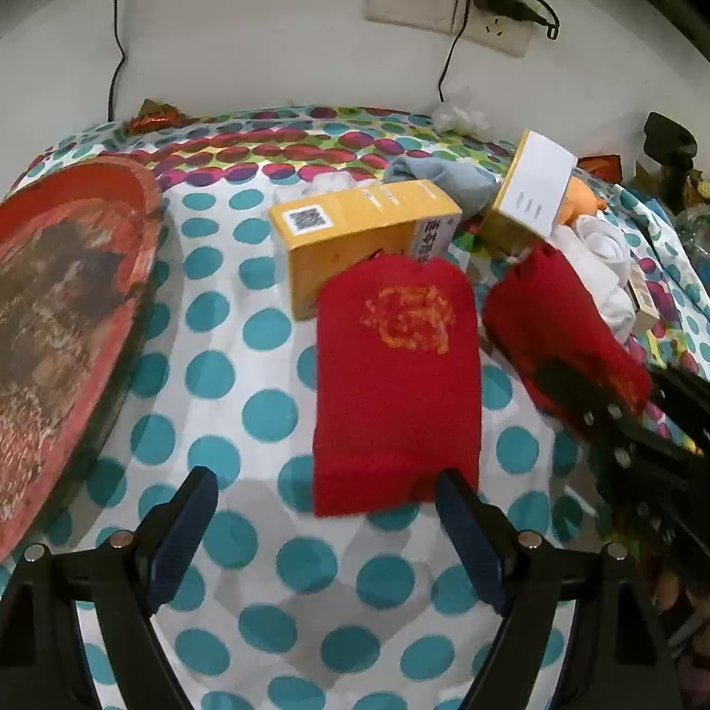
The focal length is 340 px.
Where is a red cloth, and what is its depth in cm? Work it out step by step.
Position in the image: (398, 338)
Endpoints: (317, 385), (480, 385)
Apparent size = 480 − 317 = 163 px
Real size ≈ 6.1 cm
Distance = focal length × real size ÷ apparent size = 340 × 6.1 ÷ 163 = 12.7 cm
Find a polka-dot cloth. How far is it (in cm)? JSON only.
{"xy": [292, 610], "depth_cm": 11.0}
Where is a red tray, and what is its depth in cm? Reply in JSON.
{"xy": [77, 245], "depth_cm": 18.6}
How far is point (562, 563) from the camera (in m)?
0.057
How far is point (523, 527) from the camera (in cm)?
12.3
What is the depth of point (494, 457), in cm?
13.8
